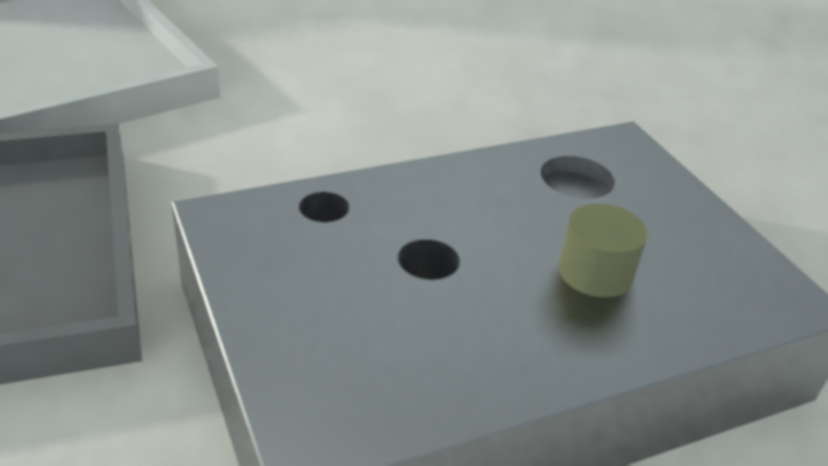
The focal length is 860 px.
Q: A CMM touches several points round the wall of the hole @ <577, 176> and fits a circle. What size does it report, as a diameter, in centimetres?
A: 2.5
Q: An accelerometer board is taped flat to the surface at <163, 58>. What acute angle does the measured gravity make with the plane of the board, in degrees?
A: 90
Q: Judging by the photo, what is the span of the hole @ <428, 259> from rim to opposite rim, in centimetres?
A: 1.8
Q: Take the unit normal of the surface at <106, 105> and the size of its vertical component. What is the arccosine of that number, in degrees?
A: 90
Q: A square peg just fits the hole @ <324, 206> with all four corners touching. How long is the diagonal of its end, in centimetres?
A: 1.6
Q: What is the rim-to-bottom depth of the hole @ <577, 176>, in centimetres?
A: 0.7
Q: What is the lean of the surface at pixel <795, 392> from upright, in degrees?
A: 0
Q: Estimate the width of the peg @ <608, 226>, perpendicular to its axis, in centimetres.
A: 2.2
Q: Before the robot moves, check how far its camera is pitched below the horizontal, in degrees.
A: 39
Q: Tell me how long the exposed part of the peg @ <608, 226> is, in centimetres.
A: 1.7
